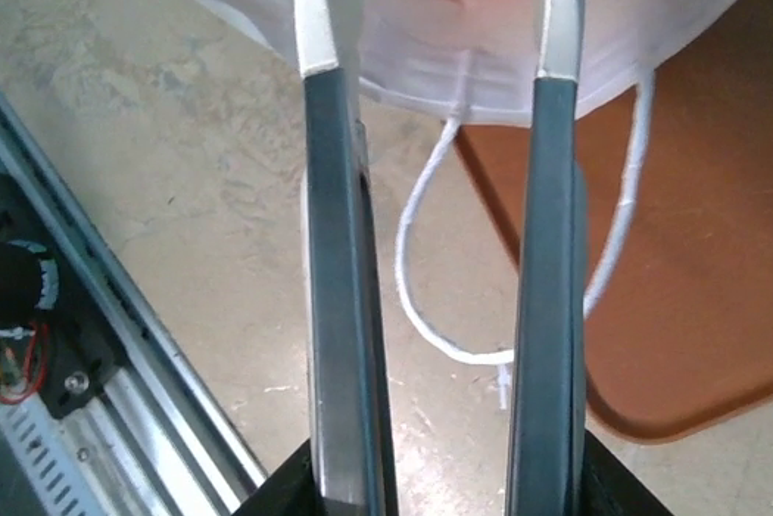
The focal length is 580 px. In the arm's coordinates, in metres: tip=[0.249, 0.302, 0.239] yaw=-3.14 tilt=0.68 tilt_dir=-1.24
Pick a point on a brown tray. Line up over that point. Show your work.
Brown tray: at (763, 276)
Going straight down, the gripper lands at: (450, 458)
Offset right in the picture ≈ 0.103 m
Offset up in the picture ≈ 0.055 m
Picture right, in the arm's axes = (cos(yaw), sin(yaw)) = (cos(-3.14), sin(-3.14)) = (-1.000, -0.002)
Picture up, in the arm's axes = (-sin(yaw), cos(yaw)) = (0.002, -1.000)
Move = offset right * picture right + offset up * picture up = 0.103 * (-1.000, -0.002) + 0.055 * (0.002, -1.000) = (-0.103, -0.055) m
New position = tip + move = (0.249, 0.302) + (-0.103, -0.055) = (0.146, 0.247) m
Length of the move = sqrt((-0.103)^2 + (-0.055)^2) = 0.117 m
Lined up to begin with (within 0.02 m)? 0.117 >= 0.02, so no
